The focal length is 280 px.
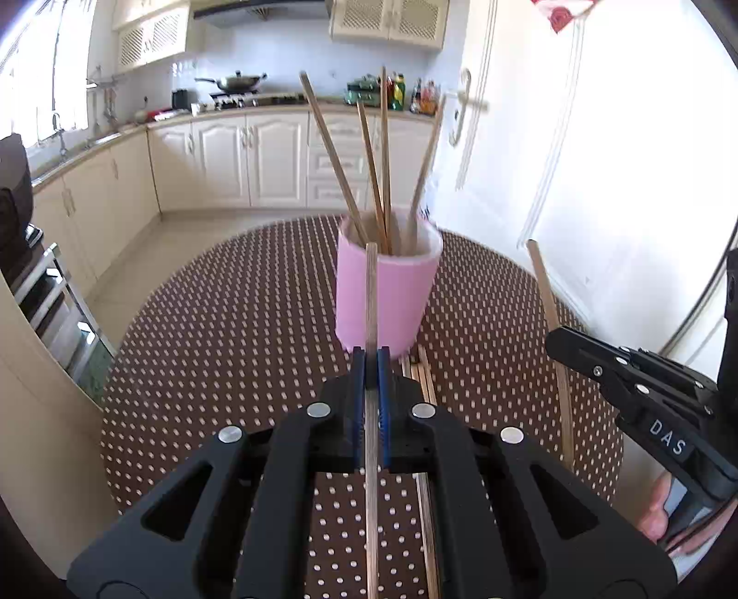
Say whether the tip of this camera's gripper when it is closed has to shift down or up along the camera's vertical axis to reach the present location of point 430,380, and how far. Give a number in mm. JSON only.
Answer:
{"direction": "down", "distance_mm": 41}

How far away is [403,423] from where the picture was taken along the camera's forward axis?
6.8 cm

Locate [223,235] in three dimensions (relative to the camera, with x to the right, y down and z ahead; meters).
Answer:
(-0.827, -0.276, 1.433)

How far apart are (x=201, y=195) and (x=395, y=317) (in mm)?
1777

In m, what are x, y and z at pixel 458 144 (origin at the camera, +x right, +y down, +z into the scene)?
(0.226, -0.367, 0.662)

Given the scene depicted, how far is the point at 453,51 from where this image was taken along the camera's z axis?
111.6 centimetres

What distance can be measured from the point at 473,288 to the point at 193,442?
0.316 metres

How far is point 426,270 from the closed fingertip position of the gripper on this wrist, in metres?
0.078

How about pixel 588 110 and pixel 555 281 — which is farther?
pixel 555 281

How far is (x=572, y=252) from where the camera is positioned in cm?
37.7

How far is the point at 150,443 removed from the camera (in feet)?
0.442

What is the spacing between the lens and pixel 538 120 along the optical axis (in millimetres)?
394

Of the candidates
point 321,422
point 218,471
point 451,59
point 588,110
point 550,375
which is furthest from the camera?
point 451,59

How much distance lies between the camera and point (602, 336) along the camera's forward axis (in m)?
0.311

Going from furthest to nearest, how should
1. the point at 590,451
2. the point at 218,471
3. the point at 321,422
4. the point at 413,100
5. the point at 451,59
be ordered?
the point at 413,100 > the point at 451,59 > the point at 590,451 > the point at 321,422 > the point at 218,471

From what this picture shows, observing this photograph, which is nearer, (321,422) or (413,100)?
(321,422)

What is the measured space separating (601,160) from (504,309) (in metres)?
0.283

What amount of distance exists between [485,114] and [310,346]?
0.631 metres

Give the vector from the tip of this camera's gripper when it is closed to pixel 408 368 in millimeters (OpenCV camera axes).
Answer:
(29, 32, 92)

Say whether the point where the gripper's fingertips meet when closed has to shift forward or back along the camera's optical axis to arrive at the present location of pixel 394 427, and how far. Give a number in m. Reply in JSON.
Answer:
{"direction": "back", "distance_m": 0.064}

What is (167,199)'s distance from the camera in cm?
145.6

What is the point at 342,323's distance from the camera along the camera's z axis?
0.224 m

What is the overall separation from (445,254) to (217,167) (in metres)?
1.572

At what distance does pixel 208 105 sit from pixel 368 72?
41.04 inches

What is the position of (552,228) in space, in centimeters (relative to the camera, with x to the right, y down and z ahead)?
(31.3, -9.8, 41.8)

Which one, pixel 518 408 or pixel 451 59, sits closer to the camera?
pixel 518 408

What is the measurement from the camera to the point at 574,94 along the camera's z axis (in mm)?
296
